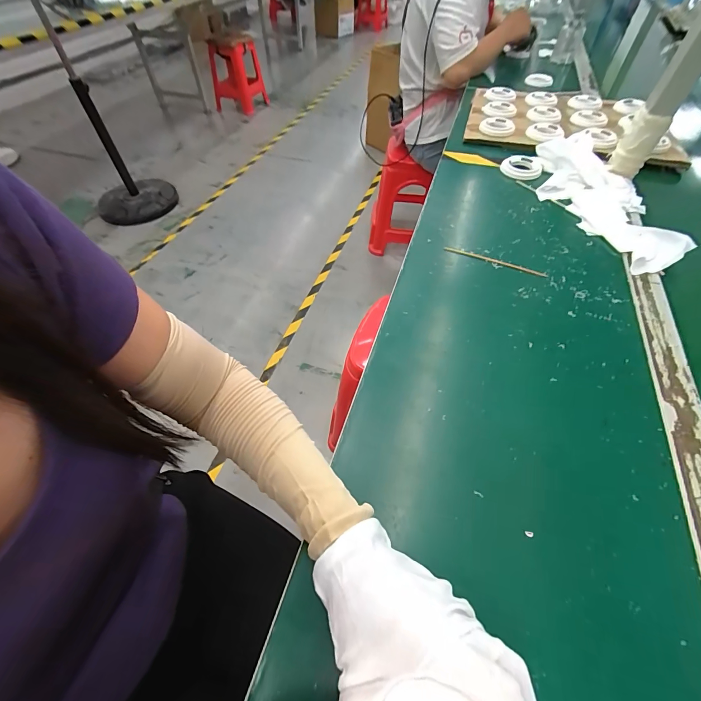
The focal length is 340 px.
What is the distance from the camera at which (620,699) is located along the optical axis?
222 millimetres

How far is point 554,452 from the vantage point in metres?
0.322

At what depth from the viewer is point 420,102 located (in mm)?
1297

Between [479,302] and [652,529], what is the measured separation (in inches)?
10.98

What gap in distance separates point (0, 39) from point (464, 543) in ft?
8.378

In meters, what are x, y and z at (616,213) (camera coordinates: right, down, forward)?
(0.449, -0.232, 0.582)

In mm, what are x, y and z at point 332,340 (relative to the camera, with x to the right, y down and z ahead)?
(-76, -41, 1409)

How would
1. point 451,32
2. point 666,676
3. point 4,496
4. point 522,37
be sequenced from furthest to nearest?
point 522,37
point 451,32
point 666,676
point 4,496

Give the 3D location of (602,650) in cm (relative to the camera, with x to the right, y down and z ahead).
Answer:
(17.7, 21.0, 23.8)

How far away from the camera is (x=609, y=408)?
0.354 metres

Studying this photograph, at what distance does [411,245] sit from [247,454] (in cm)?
40.1

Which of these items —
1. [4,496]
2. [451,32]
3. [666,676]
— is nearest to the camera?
[4,496]

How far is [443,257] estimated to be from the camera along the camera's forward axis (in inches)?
20.19

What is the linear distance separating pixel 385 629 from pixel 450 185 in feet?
2.272

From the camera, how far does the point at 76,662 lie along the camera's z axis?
26.8 centimetres

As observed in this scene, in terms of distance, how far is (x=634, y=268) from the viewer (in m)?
0.502

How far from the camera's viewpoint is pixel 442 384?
36.8 centimetres

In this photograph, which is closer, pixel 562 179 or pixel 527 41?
pixel 562 179

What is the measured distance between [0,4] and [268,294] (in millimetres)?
1648

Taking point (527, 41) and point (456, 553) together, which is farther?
point (527, 41)

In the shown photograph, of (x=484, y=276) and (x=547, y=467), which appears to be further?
(x=484, y=276)

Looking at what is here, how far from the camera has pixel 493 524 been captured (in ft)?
0.931
